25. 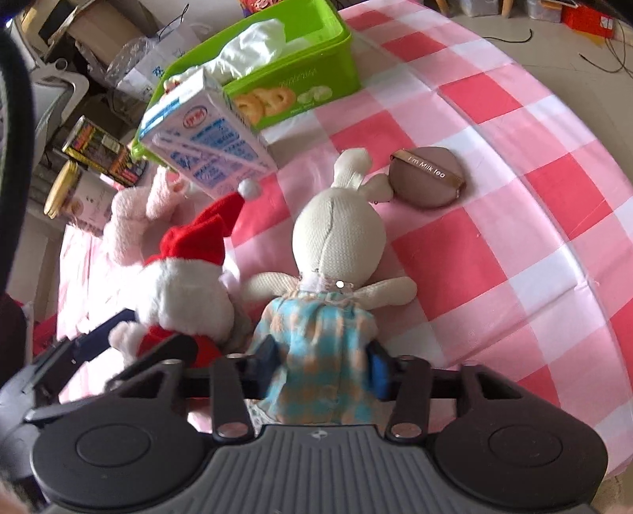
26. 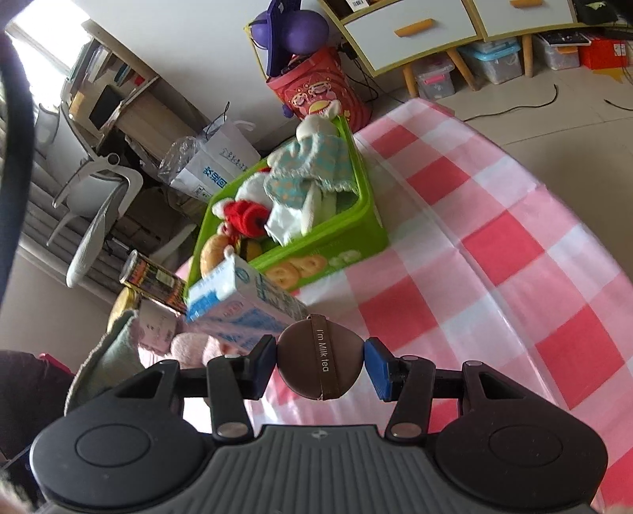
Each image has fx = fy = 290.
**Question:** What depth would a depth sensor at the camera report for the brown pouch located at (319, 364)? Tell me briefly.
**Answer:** 12.7 centimetres or so.

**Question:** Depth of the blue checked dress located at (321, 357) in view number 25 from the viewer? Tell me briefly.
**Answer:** 11.6 centimetres from the camera.

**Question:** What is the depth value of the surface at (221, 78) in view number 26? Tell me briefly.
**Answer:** Close to 102.4 centimetres.

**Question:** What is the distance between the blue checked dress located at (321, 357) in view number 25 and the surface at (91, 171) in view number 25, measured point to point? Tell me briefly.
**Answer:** Estimated: 40.8 centimetres.

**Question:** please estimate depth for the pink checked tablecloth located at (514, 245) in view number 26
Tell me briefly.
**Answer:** Around 20.3 centimetres.

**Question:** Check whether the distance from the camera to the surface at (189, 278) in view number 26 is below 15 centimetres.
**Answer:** No

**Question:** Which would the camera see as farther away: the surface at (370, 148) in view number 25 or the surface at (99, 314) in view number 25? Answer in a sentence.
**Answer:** The more distant is the surface at (99, 314) in view number 25.

